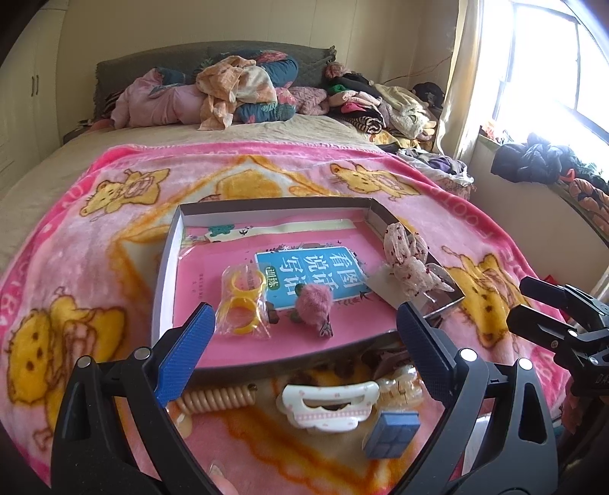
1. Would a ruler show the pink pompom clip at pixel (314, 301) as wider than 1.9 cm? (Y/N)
Y
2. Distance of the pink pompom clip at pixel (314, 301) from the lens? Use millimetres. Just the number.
193
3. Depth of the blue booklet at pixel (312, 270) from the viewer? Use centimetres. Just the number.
26.7
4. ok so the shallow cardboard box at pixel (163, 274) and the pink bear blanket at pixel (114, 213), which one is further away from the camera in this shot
pink bear blanket
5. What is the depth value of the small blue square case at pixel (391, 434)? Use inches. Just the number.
4.4
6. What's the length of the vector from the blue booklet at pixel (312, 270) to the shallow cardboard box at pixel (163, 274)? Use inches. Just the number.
6.3
